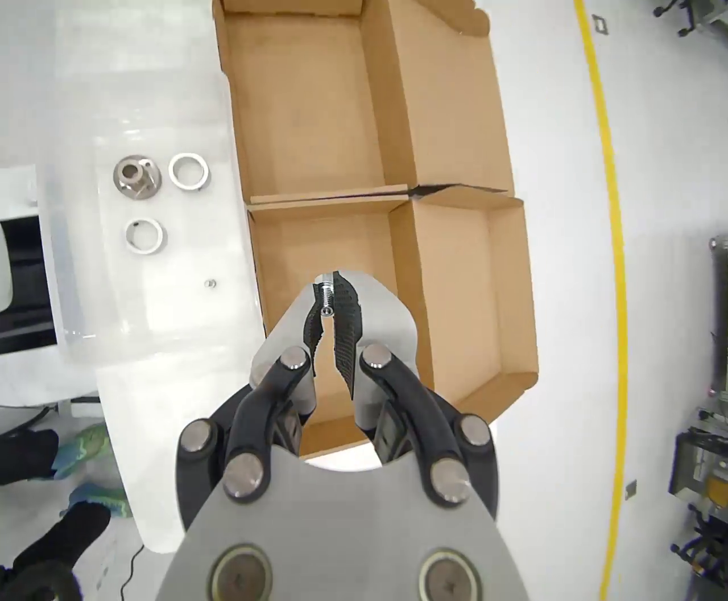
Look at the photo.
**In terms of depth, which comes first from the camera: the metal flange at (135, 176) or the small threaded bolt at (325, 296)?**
the small threaded bolt

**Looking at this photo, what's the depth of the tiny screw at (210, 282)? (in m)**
0.374 meters

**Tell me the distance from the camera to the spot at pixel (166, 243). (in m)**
0.362 meters

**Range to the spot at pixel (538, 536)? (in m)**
1.431 meters

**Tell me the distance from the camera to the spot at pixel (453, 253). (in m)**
0.422 meters

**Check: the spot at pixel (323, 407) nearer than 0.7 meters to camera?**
yep

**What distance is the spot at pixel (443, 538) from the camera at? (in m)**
0.049 meters

